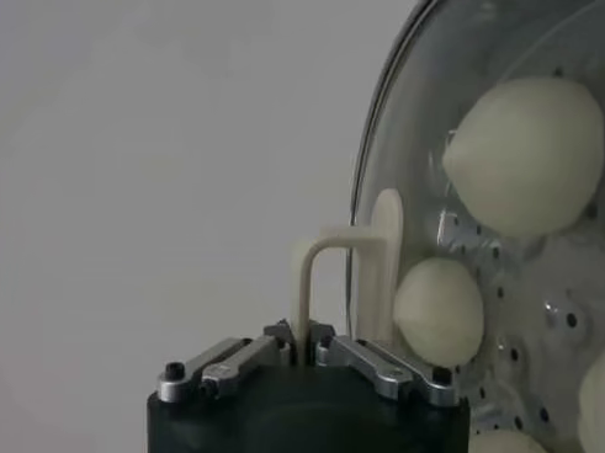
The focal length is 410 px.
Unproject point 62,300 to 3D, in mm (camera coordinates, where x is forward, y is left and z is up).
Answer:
(546, 336, -104)

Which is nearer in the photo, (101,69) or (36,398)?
(101,69)

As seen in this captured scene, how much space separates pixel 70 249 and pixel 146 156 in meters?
0.17

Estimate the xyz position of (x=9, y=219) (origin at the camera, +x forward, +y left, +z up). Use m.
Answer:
(0.516, 0.391, 0.009)

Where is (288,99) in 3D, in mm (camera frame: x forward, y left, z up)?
(526, 18, 165)

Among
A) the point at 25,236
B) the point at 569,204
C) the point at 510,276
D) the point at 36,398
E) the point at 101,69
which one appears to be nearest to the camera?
the point at 569,204

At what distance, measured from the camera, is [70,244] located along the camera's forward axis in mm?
532

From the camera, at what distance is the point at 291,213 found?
21.93 inches

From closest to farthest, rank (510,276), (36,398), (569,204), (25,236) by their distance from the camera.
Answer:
(569,204) < (510,276) < (25,236) < (36,398)

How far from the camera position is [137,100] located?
0.50 metres

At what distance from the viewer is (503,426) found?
0.822ft

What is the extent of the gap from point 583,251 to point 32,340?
645mm

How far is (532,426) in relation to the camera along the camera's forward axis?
22.6 cm

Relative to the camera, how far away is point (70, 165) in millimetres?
507

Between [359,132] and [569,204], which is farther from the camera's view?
[359,132]

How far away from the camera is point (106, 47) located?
483mm

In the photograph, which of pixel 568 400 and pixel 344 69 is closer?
pixel 568 400

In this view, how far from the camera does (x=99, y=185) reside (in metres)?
0.52

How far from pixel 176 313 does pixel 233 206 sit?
0.570 ft

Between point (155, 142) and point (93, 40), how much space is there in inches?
5.54

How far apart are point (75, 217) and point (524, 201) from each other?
1.716 ft

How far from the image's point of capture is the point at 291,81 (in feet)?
1.71

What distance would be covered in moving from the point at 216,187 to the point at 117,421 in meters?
0.38
